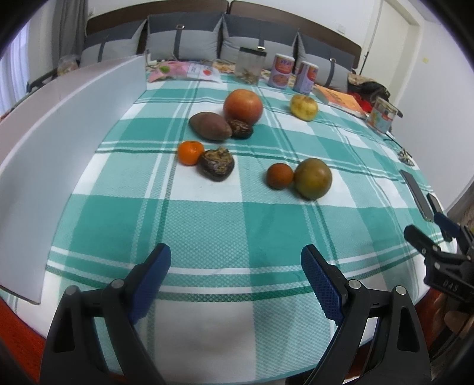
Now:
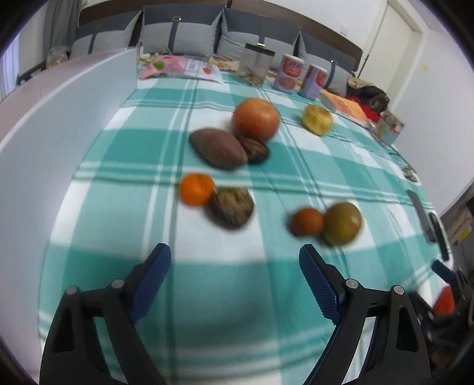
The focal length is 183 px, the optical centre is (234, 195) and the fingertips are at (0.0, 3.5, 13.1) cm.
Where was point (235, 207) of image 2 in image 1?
[217, 161]
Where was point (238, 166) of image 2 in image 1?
[226, 139]
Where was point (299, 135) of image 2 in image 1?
[285, 120]
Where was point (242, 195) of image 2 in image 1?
[223, 152]
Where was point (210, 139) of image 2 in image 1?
[202, 119]
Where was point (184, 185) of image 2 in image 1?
[181, 148]
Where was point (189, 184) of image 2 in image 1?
[185, 147]
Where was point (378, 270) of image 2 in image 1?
[359, 227]
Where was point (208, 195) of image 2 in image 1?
[198, 154]
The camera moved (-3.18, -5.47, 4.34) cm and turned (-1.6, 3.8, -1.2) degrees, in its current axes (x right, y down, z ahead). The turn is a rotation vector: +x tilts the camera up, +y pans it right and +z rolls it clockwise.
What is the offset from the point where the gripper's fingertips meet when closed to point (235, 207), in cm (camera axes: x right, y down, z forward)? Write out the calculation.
Same point in image 1: (217, 161)
Lens distortion: small
Without the rotation = (217, 161) rotated by (1.6, -3.8, 1.2) degrees = (205, 155)
Parallax in y = 155 - 207 = -52 px
Pixels from centre = 155 - 195 = -40 px
Depth = (focal length × move down - pixels from centre × move ahead) / parallax = (183 × (-5.47) - (-40) × 4.34) / (-52) = (-1001.01 - (-173.6)) / (-52) = -827.41 / (-52) = 15.9 cm
Right of the camera = (x - centre x) × depth / focal length = (235 - 234) × 15.9 / 183 = 0.1 cm
Down from the camera = (y - centre y) × depth / focal length = (207 - 195) × 15.9 / 183 = 1.0 cm
Offset = (right, down, depth) - fingertips = (0.1, 1.0, 15.9) - (0.0, 3.5, 13.1) = (0.1, -2.5, 2.8) cm
Between the fingers? no
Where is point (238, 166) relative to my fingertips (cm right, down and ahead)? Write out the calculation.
Same point in image 1: (226, 139)
Lens distortion: too large to triangulate
Depth ≈ 19.5 cm
Right of the camera = (x - centre x) × depth / focal length = (238 - 234) × 19.5 / 183 = 0.4 cm
Down from the camera = (y - centre y) × depth / focal length = (166 - 195) × 19.5 / 183 = -3.1 cm
Offset = (right, down, depth) - fingertips = (0.4, -3.1, 19.5) - (0.0, 3.5, 13.1) = (0.4, -6.6, 6.4) cm
Between the fingers? no
